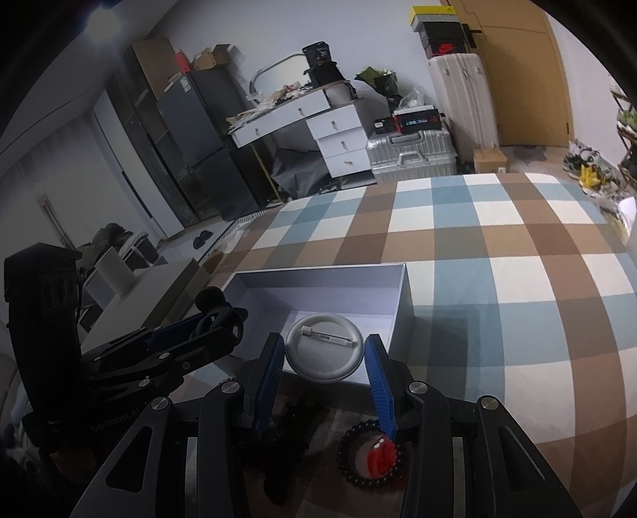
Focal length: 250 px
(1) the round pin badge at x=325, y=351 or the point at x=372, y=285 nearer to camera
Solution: the round pin badge at x=325, y=351
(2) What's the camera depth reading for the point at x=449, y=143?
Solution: 40.2 inches
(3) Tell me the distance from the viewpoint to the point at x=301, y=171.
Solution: 68.0 inches
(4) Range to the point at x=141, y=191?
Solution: 88.3 inches
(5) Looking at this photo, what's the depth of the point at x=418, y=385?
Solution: 3.0 inches
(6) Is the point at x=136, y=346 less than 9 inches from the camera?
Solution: yep
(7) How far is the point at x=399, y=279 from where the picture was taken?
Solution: 7.3 inches
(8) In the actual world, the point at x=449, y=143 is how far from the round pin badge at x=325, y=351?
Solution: 52.2 inches
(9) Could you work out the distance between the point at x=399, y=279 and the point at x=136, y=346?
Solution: 8.6 inches
